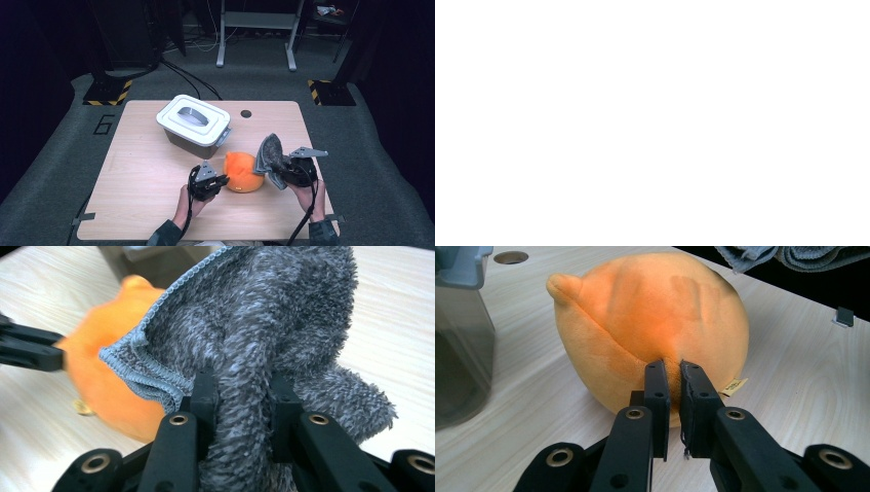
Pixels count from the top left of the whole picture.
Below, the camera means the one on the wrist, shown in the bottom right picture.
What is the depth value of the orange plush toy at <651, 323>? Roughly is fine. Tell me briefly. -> Estimated at 10 cm.
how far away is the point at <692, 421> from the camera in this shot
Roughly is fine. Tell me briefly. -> 7 cm from the camera.
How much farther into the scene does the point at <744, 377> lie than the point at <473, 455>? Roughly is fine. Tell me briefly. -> Roughly 7 cm.
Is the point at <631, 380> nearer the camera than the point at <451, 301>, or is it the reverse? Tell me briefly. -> The point at <631, 380> is nearer the lens.
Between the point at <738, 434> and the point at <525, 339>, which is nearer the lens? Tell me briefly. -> The point at <738, 434> sits closer.
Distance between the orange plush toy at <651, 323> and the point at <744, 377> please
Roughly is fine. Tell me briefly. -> 16 cm
